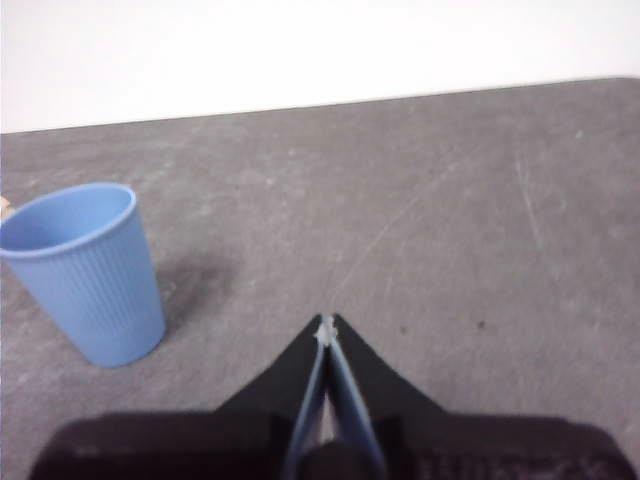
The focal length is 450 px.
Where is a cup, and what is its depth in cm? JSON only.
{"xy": [88, 273], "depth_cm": 25.8}
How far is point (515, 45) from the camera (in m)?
0.670
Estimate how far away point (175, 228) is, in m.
0.453
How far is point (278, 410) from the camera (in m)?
0.079
